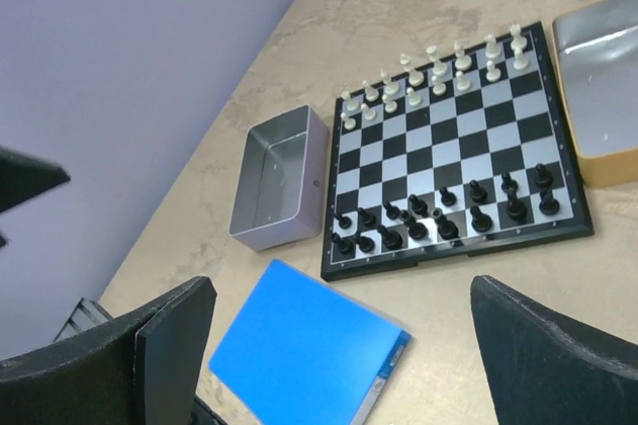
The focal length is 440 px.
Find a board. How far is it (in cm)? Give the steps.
Location: (487, 131)
Opposite edges: (329, 170), (567, 128)
Apparent span = √((567 − 329)² + (170 − 128)²) = 242 px
Physical span ≈ 27.9 cm
Distance from the camera = focal length × physical span ÷ apparent span = 440 × 27.9 ÷ 242 = 50.7 cm
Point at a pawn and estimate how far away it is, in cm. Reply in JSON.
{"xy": [493, 73], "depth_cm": 50.4}
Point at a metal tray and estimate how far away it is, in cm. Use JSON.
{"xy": [288, 172], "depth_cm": 64.0}
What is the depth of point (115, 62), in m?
0.701
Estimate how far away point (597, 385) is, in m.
0.076
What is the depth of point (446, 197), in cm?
45.9
